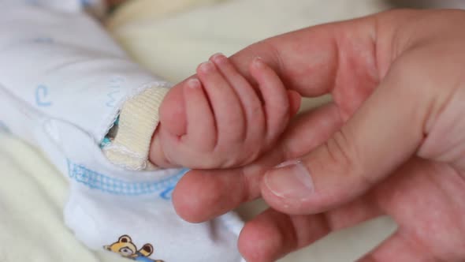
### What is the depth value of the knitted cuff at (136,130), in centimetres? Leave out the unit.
28.6

